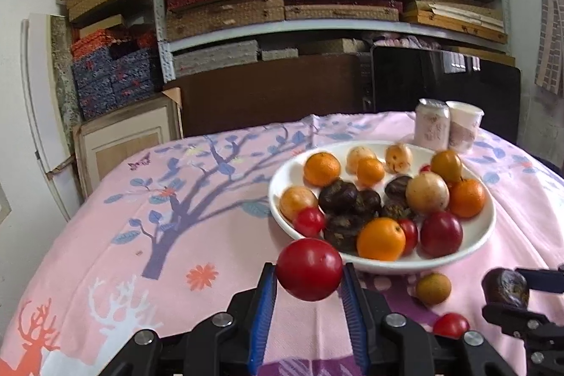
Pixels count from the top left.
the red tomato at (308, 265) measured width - 2.9 cm.
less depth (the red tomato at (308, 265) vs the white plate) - The red tomato.
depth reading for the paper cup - 37.7 cm.
